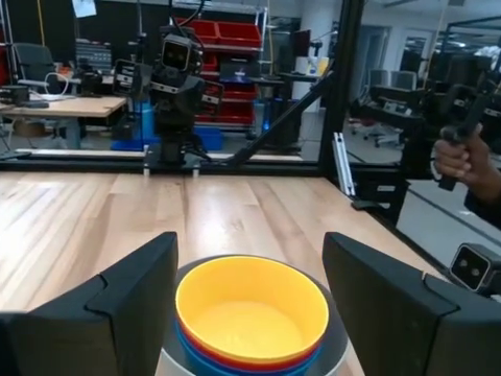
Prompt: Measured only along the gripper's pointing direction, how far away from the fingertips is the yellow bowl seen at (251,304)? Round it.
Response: ~16 cm.

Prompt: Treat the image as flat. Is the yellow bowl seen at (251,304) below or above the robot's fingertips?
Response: Below.

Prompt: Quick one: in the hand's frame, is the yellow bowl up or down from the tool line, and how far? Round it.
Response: 15 cm down.

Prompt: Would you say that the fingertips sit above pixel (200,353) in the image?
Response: Yes.

